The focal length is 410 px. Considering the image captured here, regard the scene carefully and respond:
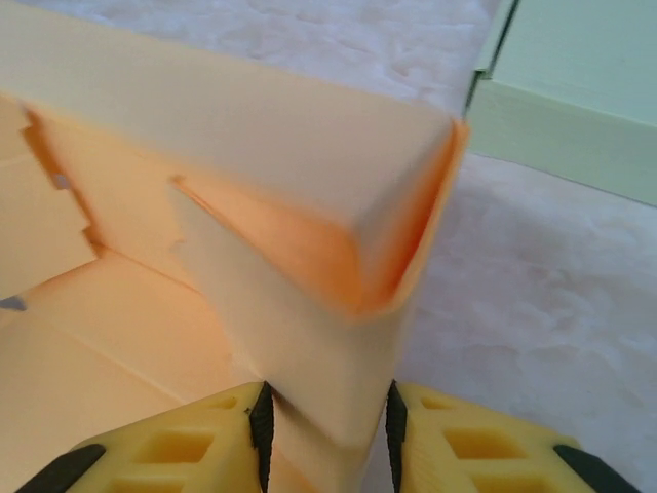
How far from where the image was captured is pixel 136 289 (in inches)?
5.86

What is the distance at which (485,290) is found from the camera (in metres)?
0.170

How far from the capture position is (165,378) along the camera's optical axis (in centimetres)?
13.6

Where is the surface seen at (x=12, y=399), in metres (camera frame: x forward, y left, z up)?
(0.143, 0.113, -0.053)

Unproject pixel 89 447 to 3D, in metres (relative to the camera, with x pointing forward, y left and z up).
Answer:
(0.063, 0.038, -0.031)

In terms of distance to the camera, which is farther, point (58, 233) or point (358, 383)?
point (58, 233)

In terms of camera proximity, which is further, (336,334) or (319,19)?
(319,19)

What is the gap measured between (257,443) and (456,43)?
248 mm

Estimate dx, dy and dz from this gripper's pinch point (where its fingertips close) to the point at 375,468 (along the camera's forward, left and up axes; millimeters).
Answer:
(48, -16, -42)

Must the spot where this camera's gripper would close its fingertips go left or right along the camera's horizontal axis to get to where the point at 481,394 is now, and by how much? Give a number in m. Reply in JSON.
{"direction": "right", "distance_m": 0.057}

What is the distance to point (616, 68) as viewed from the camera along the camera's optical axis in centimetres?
17.2

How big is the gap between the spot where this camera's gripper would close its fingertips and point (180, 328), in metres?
0.073

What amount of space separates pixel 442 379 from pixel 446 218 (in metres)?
0.073

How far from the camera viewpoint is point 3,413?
0.142m

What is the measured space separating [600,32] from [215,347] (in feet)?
0.706

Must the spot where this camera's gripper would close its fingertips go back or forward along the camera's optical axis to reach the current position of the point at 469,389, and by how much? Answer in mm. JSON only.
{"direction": "forward", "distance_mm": 59}

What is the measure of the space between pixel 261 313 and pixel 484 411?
45 mm

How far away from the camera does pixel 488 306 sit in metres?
0.167

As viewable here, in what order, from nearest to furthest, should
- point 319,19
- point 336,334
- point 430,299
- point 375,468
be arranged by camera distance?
point 336,334
point 375,468
point 430,299
point 319,19

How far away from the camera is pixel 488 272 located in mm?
174

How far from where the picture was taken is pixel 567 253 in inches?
6.99

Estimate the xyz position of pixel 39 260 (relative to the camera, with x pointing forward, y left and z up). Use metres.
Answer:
(0.133, 0.096, -0.003)

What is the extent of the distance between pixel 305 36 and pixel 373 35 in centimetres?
4.2

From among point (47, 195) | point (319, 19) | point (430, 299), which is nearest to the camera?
point (47, 195)

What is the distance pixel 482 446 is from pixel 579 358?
0.112 metres

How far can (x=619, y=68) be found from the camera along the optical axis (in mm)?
172
